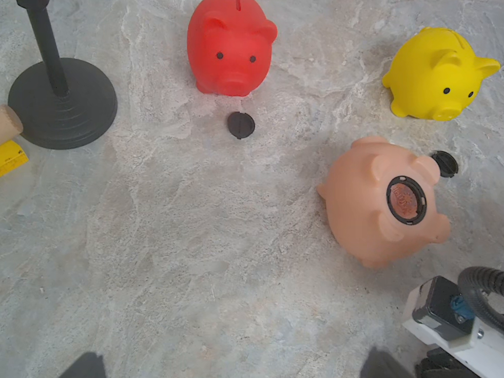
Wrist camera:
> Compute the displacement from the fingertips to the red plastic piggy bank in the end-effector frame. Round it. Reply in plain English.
It's 0 inches left, 2 inches up and 13 inches forward.
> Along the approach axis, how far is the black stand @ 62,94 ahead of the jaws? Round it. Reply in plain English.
12 inches or so.
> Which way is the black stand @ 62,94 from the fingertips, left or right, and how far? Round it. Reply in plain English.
My estimate is 7 inches left.
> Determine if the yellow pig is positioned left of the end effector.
Nope
